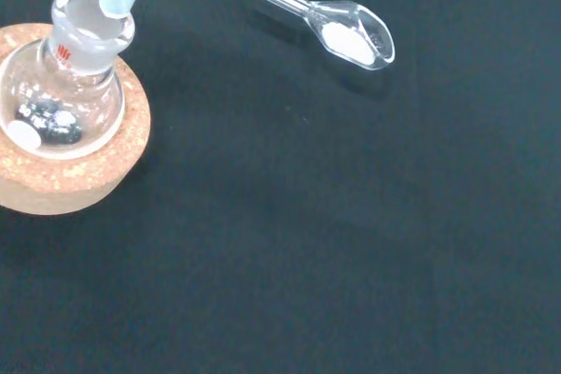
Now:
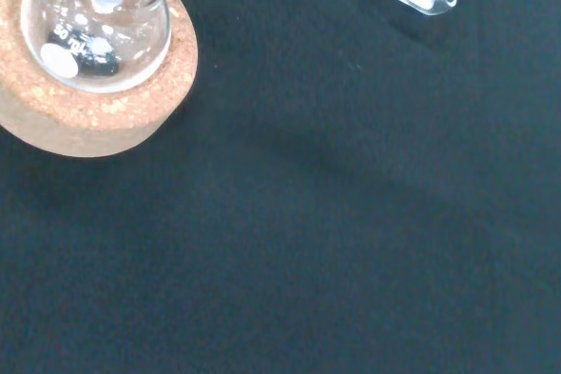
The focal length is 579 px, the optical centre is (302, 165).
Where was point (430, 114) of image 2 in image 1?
[373, 159]
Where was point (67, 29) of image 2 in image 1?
[31, 108]
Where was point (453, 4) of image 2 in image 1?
[390, 60]
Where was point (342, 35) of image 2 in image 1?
[290, 92]
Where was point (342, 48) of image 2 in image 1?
[290, 103]
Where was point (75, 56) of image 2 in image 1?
[38, 130]
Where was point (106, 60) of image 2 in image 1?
[68, 130]
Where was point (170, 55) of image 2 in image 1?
[125, 123]
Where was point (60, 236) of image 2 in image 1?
[29, 286]
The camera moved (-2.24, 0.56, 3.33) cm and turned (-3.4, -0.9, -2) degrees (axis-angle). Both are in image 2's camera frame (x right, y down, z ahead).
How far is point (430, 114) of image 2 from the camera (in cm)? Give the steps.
Same point in image 1: (373, 159)
Lens distortion: small
Without the rotation = (373, 159) rotated by (3.4, 0.9, 2) degrees = (383, 127)
Disparity in x = 383 - 430 = -47 px
Pixels from centre = 383 - 302 = 81 px
Depth = (focal length * move right - pixels from centre * move ahead) / disparity = (579 * (-2.24) - 81 * 3.33) / (-47) = (-1296.96 - 269.73) / (-47) = -1566.69 / (-47) = 33.3 cm
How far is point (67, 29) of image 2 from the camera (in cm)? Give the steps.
Same point in image 1: (31, 108)
Lens distortion: small
Without the rotation = (31, 108) rotated by (3.4, 0.9, 2) degrees = (43, 64)
Disparity in y = 64 - 29 = 35 px
Pixels from centre = 64 - 165 = -101 px
Depth = (focal length * move down - pixels from centre * move ahead) / disparity = (579 * 0.56 - (-101) * 3.33) / 35 = (324.24 - (-336.33)) / 35 = 660.57 / 35 = 18.9 cm
